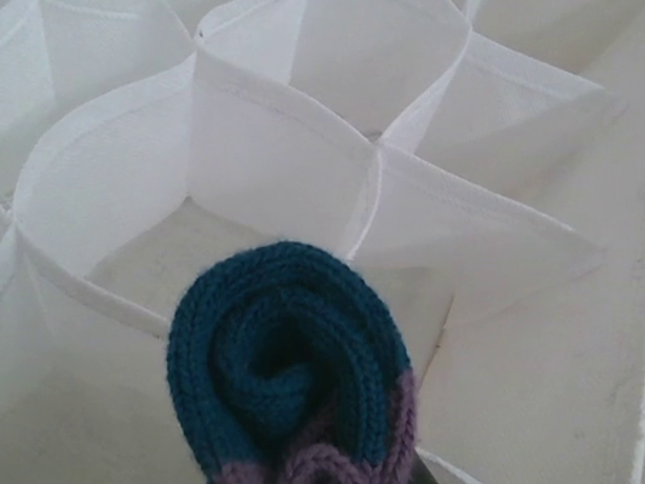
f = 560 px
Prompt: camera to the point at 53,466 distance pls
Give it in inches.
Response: It's roughly 7 in from the lens.

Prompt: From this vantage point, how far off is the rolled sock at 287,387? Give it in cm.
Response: Close to 7 cm.

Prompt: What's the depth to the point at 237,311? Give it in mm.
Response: I'd estimate 70 mm.

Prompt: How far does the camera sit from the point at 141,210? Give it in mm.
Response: The camera is 206 mm from the point at 141,210.

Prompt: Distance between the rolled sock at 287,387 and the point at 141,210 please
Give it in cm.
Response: The distance is about 16 cm.

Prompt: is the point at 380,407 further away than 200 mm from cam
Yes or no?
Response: No

